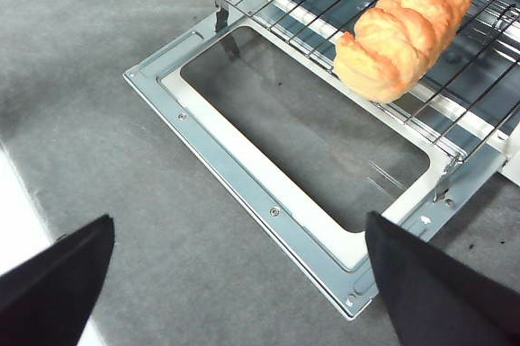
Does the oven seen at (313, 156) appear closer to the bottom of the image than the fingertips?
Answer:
no
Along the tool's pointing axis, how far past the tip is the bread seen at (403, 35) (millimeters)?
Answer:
162 millimeters
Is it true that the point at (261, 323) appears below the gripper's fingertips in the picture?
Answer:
yes
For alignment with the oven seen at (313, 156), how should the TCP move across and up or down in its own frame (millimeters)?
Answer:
right by 65 millimeters and down by 81 millimeters
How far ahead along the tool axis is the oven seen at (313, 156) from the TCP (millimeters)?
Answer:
221 millimeters
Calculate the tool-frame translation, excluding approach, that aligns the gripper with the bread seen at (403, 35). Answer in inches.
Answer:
right by 4.1 inches and up by 1.3 inches
